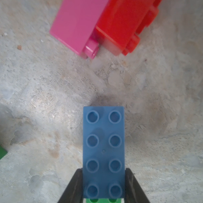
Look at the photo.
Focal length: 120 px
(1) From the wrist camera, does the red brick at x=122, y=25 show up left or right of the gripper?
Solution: right
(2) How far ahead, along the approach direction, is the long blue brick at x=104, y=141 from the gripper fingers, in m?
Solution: ~0.009 meters
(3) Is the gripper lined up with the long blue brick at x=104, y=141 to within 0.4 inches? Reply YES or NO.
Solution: NO
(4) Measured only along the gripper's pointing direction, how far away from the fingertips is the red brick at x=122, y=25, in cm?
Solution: ~1.3 centimeters
